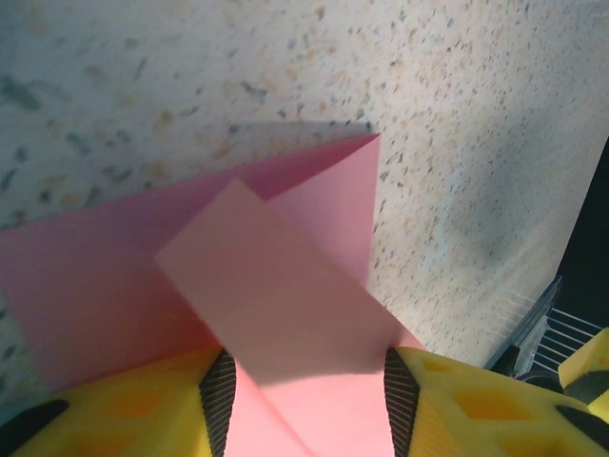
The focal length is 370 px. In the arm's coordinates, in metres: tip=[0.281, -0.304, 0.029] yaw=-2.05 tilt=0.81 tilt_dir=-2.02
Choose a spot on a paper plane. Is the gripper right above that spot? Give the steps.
Paper plane: pixel (285, 286)
Spot straight below the gripper: (282, 344)
Offset right in the picture ≈ 0.002 m
Offset up in the picture ≈ 0.017 m
Picture right, in the arm's axes = (cos(yaw), sin(yaw)) = (cos(-2.05), sin(-2.05)) = (-0.461, -0.887)
Picture up, in the arm's axes = (-sin(yaw), cos(yaw)) = (0.887, -0.461)
Move = offset right × picture right + offset up × picture up = 0.002 × (-0.461, -0.887) + 0.017 × (0.887, -0.461) = (0.014, -0.010) m
Target = tip + move = (0.281, -0.304) + (0.014, -0.010) = (0.295, -0.314) m
Distance to move = √(0.014² + (-0.010)²) = 0.017 m
Lined up (within 0.02 m)? 0.017 < 0.02, so yes
